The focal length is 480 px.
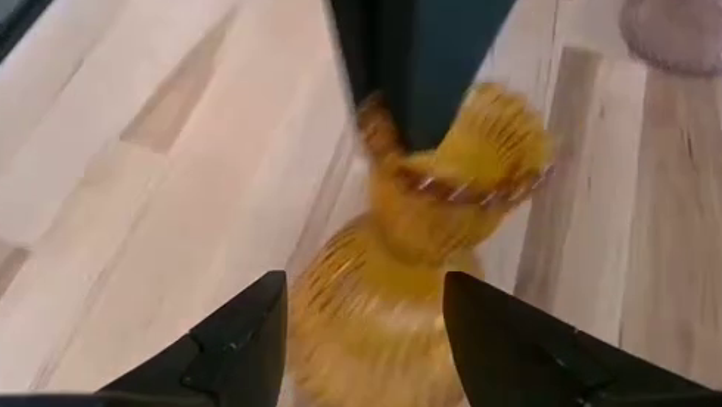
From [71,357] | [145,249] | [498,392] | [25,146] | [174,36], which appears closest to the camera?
[498,392]

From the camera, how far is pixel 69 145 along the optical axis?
249 mm

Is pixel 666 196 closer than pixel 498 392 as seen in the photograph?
No

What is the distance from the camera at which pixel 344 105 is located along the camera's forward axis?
0.260 metres

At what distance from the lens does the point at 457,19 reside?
8.6cm

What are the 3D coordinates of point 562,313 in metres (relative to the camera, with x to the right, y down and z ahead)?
(0.086, 0.047, 0.209)

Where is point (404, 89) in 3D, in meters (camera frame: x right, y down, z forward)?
(0.008, -0.021, 0.088)

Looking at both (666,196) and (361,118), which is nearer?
(361,118)

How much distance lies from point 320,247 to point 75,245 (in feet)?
0.396

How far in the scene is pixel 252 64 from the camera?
0.274 metres

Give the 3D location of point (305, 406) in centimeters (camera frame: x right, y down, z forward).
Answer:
(-2.3, 8.3, 19.2)

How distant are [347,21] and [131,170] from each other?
0.626ft

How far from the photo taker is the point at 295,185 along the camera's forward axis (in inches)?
9.37

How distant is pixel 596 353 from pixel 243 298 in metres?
0.058

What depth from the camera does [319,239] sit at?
22.5 cm

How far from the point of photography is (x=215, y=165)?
0.244 metres

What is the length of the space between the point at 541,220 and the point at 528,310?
0.506ft

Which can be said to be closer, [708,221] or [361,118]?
[361,118]

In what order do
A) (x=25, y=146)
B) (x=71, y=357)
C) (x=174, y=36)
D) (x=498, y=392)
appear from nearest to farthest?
(x=498, y=392) → (x=71, y=357) → (x=25, y=146) → (x=174, y=36)

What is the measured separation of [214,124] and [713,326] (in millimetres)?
250

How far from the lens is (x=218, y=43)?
28.2cm

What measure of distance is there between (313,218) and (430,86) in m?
0.147

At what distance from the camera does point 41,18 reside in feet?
0.962
